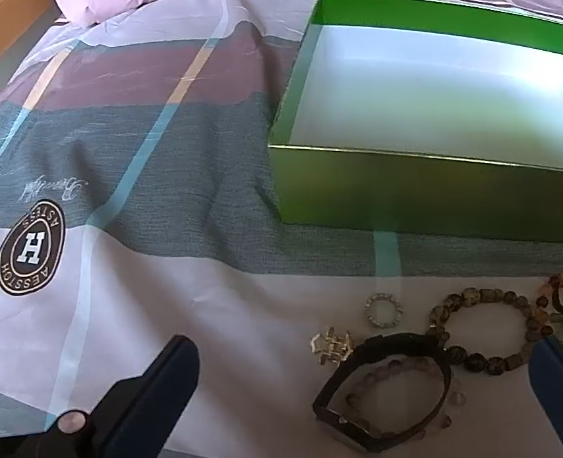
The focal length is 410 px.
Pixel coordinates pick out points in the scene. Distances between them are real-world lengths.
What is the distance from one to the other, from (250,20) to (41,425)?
1.397ft

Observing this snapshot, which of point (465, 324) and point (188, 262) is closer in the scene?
point (465, 324)

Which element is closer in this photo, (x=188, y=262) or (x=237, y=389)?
(x=237, y=389)

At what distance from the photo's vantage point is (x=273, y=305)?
0.773ft

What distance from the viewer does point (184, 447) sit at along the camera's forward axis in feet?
0.635

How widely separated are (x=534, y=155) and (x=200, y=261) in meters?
0.267

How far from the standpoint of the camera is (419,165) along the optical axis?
19.9 cm

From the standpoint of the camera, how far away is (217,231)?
0.877ft

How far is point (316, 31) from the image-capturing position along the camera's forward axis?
1.034 ft

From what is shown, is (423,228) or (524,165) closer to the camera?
(524,165)

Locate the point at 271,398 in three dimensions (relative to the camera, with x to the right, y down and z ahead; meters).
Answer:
(-0.008, 0.090, 0.205)

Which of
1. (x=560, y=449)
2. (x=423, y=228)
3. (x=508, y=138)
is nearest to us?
(x=560, y=449)

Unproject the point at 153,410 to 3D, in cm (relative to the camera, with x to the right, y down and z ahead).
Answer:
(-3.2, 4.2, 8.6)

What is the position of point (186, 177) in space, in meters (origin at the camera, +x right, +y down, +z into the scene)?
(-0.073, -0.038, 0.301)

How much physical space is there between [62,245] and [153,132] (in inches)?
5.02

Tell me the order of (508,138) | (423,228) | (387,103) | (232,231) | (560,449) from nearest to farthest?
(560,449)
(423,228)
(232,231)
(508,138)
(387,103)

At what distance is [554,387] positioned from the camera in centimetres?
8.1

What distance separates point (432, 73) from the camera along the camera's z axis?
0.344m

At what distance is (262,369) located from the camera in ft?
0.706

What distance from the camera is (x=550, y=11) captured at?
0.438 meters

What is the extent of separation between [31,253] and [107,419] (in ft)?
0.870

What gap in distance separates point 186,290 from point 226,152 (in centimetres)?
11.6

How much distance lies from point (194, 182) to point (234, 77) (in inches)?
5.25
